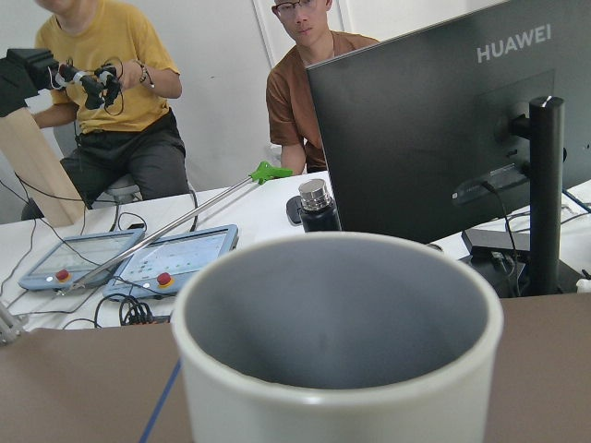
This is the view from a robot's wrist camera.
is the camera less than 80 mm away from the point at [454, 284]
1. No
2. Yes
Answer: 1. No
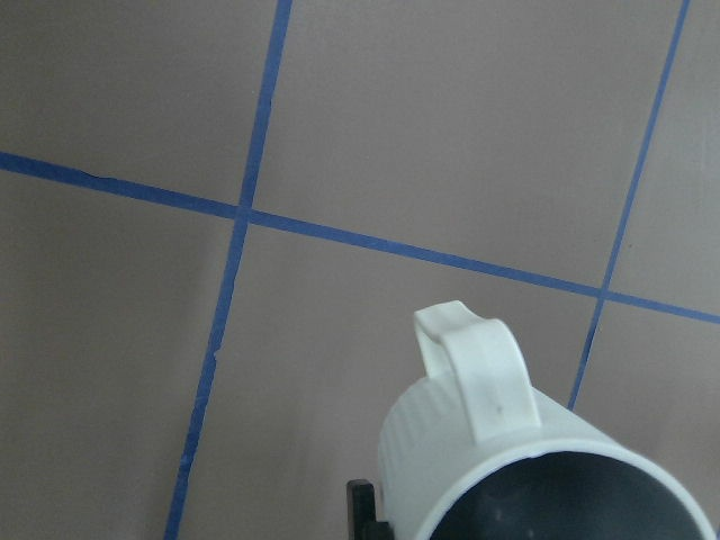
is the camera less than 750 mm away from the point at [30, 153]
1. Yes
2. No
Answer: 1. Yes
